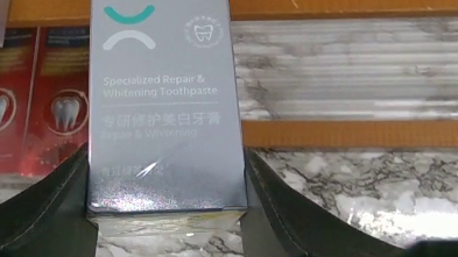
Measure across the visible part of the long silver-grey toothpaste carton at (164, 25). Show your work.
Real size ~ 4.1 cm
Edge pixels: (91, 25), (229, 25)
Apparent size = 229 - 91 = 138 px
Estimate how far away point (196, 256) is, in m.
0.354
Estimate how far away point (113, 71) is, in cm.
13.0
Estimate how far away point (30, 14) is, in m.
0.247
